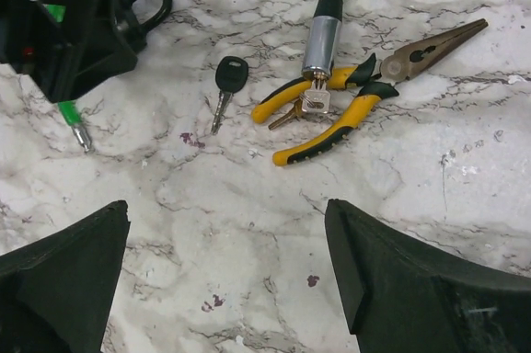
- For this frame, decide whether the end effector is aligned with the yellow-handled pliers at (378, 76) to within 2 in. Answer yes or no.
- no
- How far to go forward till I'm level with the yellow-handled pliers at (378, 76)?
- Still 11.8 cm.
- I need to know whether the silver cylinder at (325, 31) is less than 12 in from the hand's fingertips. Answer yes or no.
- yes
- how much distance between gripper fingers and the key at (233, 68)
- Something like 16.8 cm.
